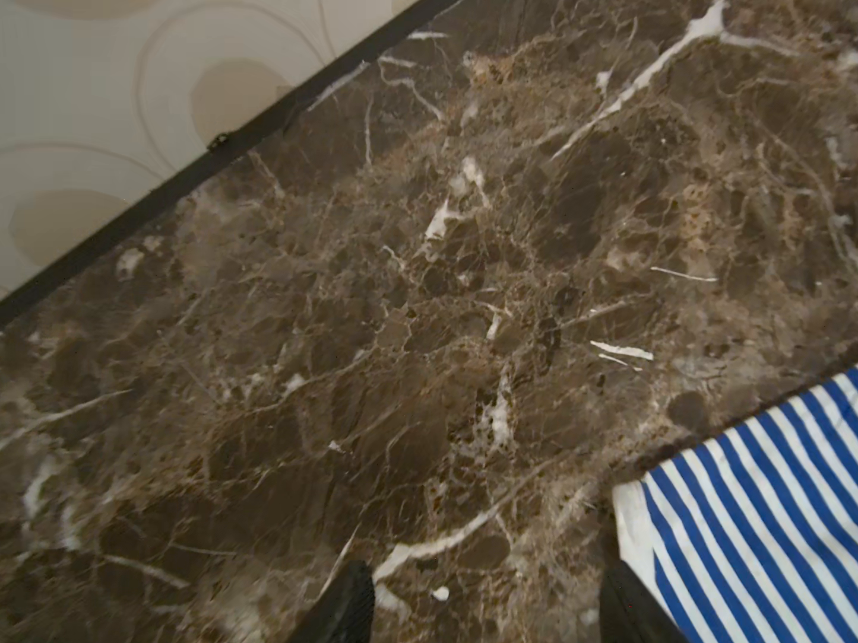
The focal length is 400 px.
Which side would I find the striped cloth @ (841, 544) on relative to my fingers, left or right?
right

Along the gripper's pointing direction, would the striped cloth @ (841, 544) lie beyond a 9cm advance? (yes/no)
no

